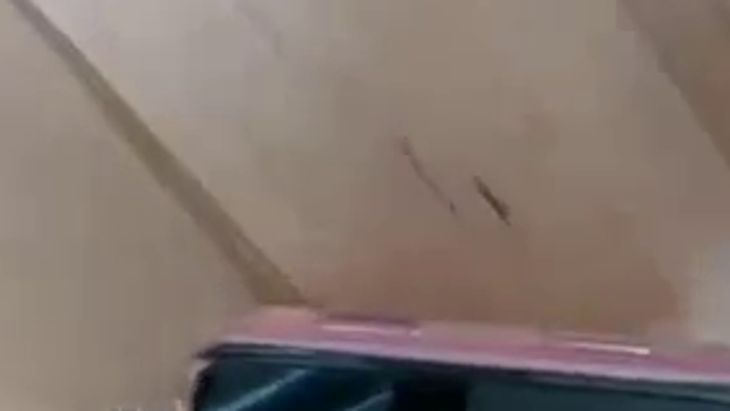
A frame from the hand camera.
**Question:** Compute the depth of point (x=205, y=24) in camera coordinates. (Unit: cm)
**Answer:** 11.4 cm

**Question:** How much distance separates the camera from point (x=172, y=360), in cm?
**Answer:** 13.1 cm

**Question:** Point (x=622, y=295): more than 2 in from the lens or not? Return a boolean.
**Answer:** true

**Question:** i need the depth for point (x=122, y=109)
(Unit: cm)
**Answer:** 11.8 cm

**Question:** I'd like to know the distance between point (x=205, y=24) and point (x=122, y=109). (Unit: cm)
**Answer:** 1.7 cm

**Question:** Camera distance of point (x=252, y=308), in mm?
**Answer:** 127 mm

